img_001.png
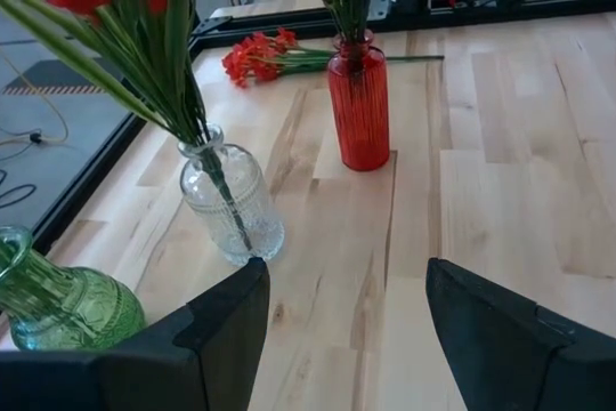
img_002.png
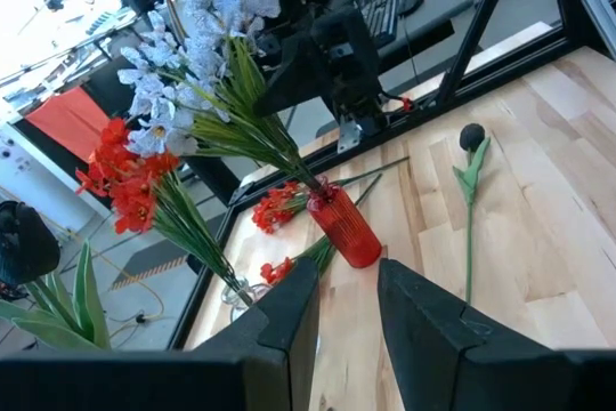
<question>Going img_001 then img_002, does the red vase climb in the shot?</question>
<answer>no</answer>
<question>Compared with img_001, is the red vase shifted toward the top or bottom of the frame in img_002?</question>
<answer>bottom</answer>
